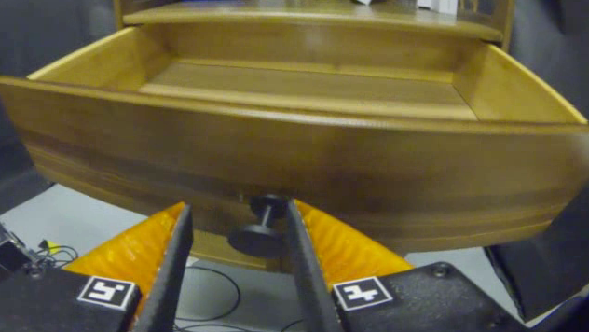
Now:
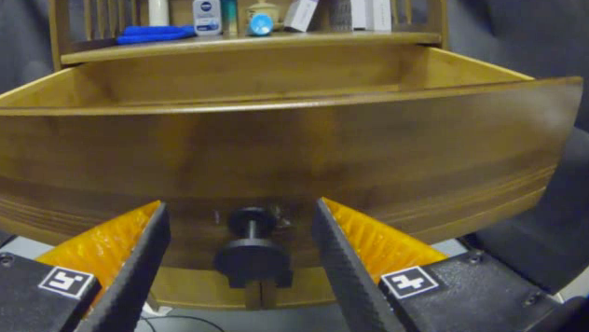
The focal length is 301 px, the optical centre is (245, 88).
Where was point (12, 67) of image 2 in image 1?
[77, 12]
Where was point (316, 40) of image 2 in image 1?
[375, 22]
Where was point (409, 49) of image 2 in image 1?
[469, 42]
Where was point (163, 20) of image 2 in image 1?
out of view
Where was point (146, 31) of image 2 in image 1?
out of view
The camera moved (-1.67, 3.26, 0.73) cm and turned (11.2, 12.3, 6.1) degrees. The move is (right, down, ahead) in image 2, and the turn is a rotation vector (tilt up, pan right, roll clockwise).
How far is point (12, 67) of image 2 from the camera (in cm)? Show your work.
In image 1: (77, 12)
Lens distortion: too large to triangulate
Depth by eye ≈ 91.3 cm
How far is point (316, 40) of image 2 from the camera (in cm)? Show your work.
In image 1: (375, 22)
Lens distortion: too large to triangulate
Depth by eye ≈ 35.4 cm
